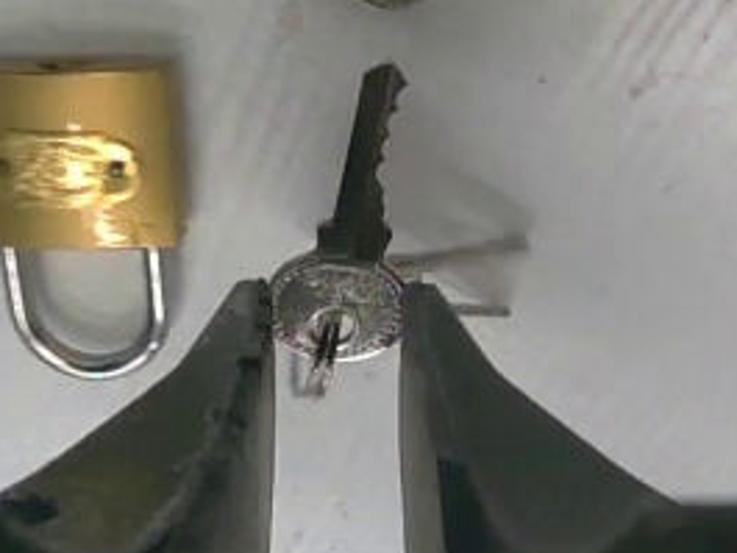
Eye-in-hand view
Operator: Is the spot at <604, 115> further away from the camera than the key at <354, 204>?
Robot: yes
Operator: At what distance from the camera does the spot at <368, 43> appear (centimetres)?
Robot: 17.6 cm
Operator: What distance separates the spot at <543, 454> from the camera (centimetres)?
Robot: 8.9 cm
Operator: How far is the spot at <685, 143> from where the picture was taken (centimetres)?
Robot: 17.8 cm
